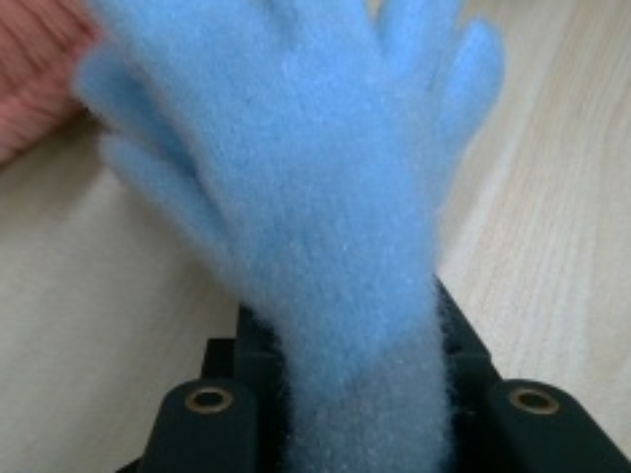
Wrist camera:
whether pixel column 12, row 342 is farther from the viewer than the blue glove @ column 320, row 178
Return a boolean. True
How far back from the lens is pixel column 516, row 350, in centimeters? Its depth is about 13.0 centimeters.
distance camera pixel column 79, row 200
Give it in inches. Close to 4.9 inches.
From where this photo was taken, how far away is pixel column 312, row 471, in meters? It's roughly 0.074 meters from the lens.
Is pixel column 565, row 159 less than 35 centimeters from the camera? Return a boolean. True
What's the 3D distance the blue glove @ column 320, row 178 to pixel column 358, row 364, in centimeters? Straight line: 2.5 centimeters.
